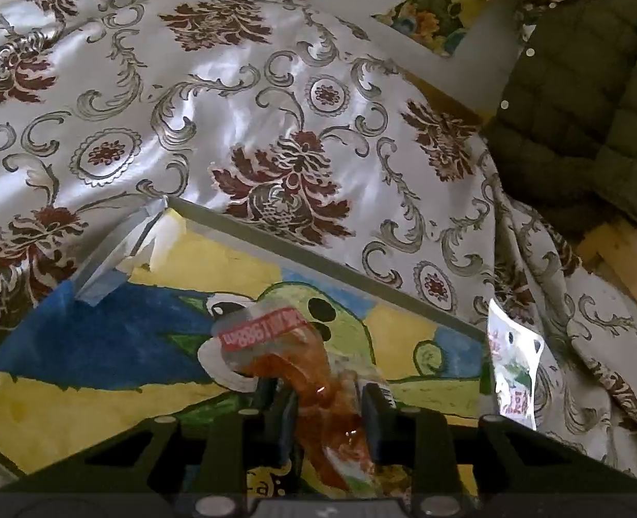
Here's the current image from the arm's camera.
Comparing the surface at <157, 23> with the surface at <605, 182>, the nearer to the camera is the surface at <157, 23>.
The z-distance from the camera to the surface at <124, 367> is 19.9 centimeters.
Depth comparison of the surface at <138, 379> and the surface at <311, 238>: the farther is the surface at <311, 238>.
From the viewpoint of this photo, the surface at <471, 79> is 91.3 centimeters away.
